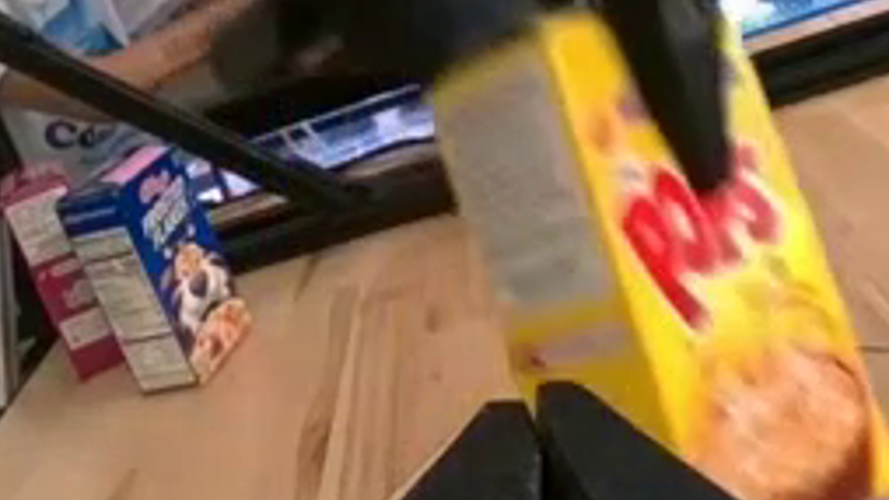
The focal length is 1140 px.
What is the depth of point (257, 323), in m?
0.703
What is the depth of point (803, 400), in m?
0.255
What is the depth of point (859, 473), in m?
0.262
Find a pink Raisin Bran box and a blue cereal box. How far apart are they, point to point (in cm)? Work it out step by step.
Pink Raisin Bran box: pixel (36, 190), depth: about 67.5 cm
Blue cereal box: pixel (138, 229), depth: about 61.4 cm
Difference in the image plane: about 8.0 cm
Depth difference = 67.5 - 61.4 = 6.1 cm
Distance = sqrt(difference in the image plane^2 + depth difference^2) = sqrt(8.0^2 + 6.1^2) = 10.1 cm
